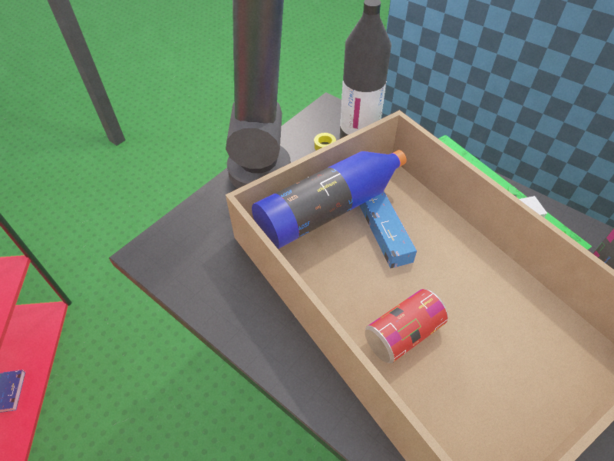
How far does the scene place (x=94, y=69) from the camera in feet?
6.196

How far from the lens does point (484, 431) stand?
66.5cm

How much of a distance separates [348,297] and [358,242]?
12.2cm

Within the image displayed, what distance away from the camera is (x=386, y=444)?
2.159ft

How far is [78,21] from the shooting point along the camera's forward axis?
2.903 metres

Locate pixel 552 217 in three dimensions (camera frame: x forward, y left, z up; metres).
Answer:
(0.915, -0.485, 0.025)

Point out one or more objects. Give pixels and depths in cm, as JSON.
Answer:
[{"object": "box", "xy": [388, 231], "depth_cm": 84.6}]

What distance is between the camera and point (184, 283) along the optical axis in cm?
82.7

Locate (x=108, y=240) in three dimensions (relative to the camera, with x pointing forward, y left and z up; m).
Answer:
(1.822, 0.778, -0.041)

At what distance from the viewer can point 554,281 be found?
79.1cm

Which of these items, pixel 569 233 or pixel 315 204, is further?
pixel 569 233

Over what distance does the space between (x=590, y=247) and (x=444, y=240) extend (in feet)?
0.888

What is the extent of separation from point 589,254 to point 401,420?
1.300ft

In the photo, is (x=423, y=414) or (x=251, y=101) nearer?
(x=423, y=414)

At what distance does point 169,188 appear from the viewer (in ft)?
6.546

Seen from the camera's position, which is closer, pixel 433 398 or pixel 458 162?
pixel 433 398

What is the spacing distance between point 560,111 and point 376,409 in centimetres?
88.0

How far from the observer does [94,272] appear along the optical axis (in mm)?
1730
